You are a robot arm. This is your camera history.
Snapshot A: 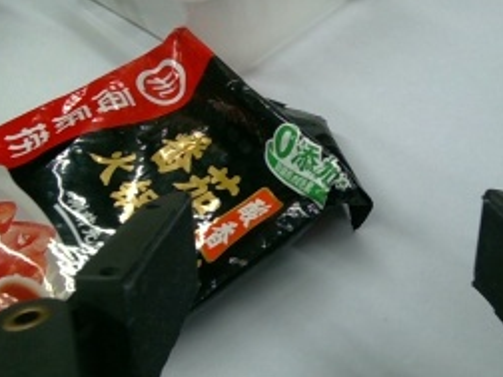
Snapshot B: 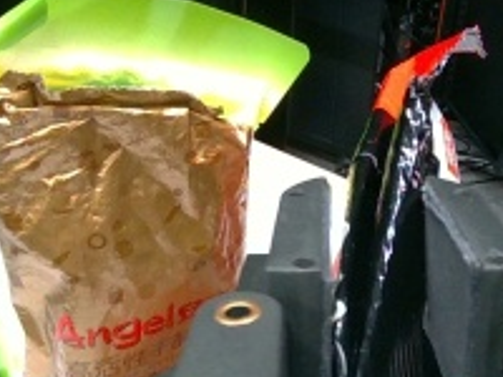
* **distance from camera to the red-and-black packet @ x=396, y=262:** 0.097 m
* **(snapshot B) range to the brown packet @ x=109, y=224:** 0.181 m
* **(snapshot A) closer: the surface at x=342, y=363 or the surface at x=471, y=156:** The surface at x=342, y=363
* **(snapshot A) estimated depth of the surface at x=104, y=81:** 0.203 m
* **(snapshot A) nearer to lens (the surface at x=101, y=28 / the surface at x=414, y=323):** The surface at x=414, y=323
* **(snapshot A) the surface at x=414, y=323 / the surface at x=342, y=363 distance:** 0.028 m
